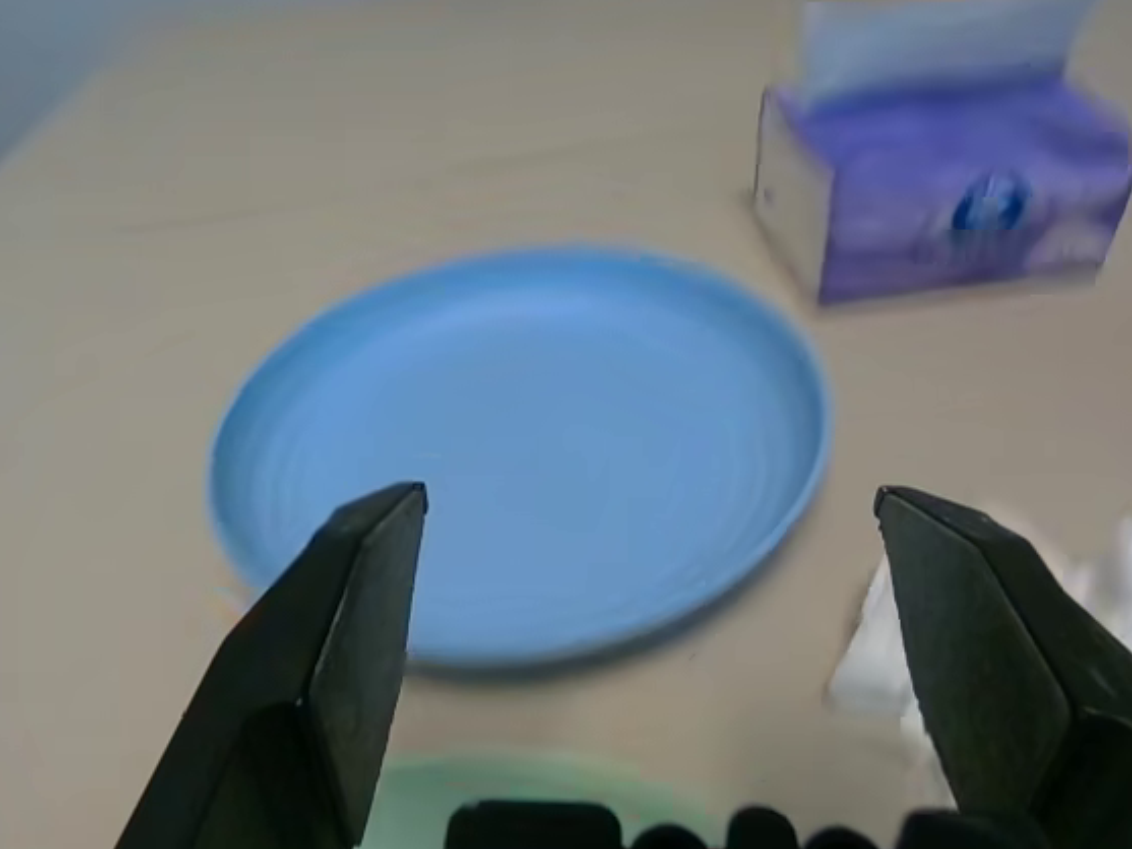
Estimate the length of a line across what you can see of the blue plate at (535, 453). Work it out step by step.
Physical size ~ 17.8 cm
Endpoints: (223, 539), (821, 376)
Size in the image = sqrt((821 - 223)**2 + (539 - 376)**2) = 620 px
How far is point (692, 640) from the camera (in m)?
0.201
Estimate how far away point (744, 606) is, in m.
0.208
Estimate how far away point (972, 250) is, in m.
0.296
